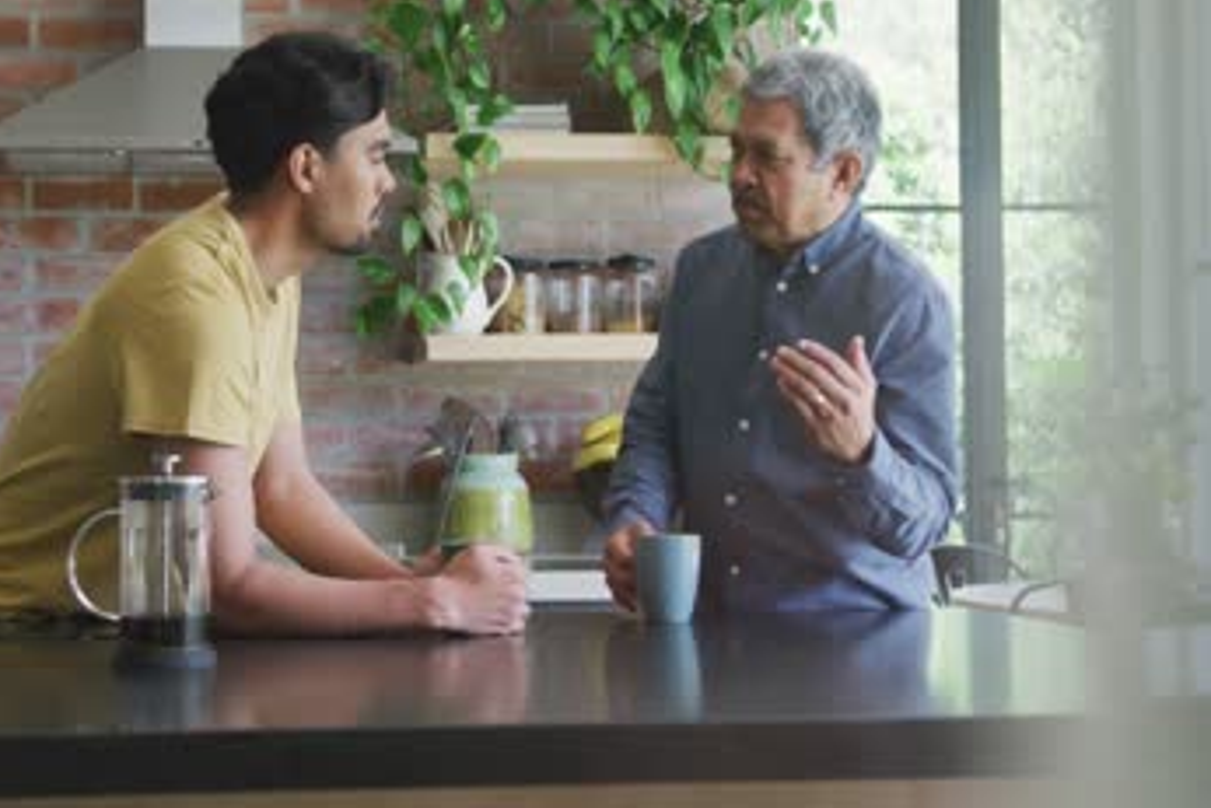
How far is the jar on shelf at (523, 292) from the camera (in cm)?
410.2
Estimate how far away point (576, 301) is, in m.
4.113
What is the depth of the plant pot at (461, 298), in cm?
403.1
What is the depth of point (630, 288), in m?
4.113
